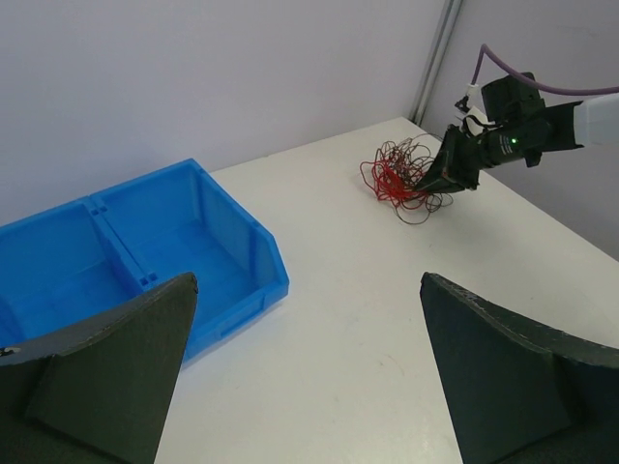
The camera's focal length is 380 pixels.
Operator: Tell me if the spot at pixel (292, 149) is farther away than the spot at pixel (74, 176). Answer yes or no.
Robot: Yes
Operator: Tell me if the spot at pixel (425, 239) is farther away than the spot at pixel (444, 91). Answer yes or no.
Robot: No
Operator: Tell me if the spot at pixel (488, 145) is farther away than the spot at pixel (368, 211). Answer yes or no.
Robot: No
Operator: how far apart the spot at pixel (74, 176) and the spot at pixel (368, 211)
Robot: 48.6 centimeters
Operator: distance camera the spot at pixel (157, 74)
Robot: 55.3 centimeters
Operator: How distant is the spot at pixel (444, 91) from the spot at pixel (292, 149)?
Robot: 40.3 centimeters
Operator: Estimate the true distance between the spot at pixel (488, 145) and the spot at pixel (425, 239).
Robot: 18.2 centimeters
